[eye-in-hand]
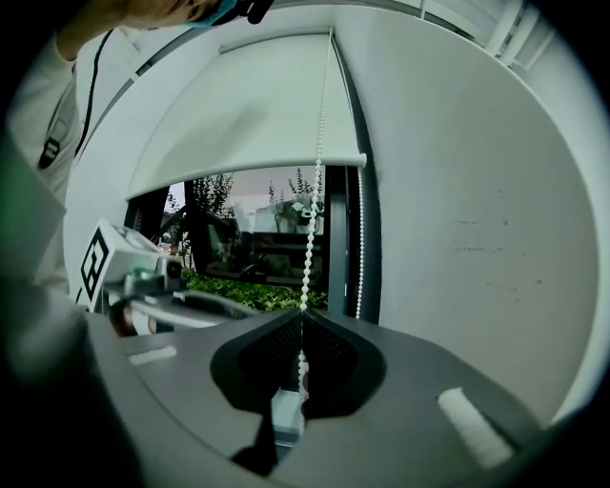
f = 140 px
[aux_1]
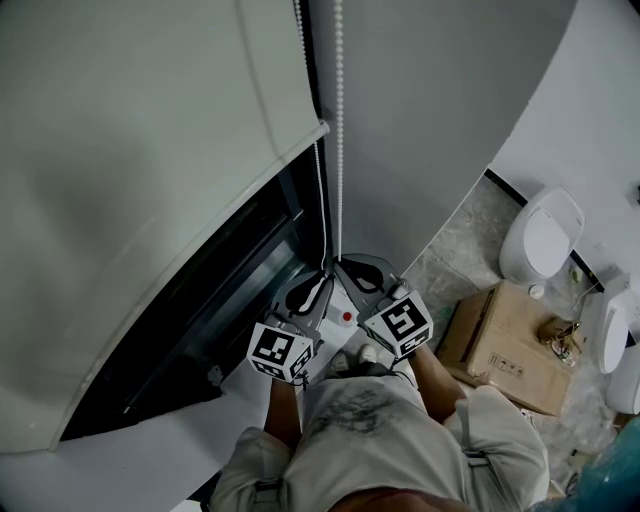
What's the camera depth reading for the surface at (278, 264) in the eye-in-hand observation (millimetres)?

~593 millimetres

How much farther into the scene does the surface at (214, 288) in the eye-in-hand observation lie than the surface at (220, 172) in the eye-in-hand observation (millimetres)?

~522 millimetres

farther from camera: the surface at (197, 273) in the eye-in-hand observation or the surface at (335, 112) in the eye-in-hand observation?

The surface at (197, 273) in the eye-in-hand observation

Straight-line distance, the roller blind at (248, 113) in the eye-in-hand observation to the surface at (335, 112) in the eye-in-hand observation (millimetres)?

~178 millimetres

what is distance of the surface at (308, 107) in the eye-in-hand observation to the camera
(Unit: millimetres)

~220 millimetres

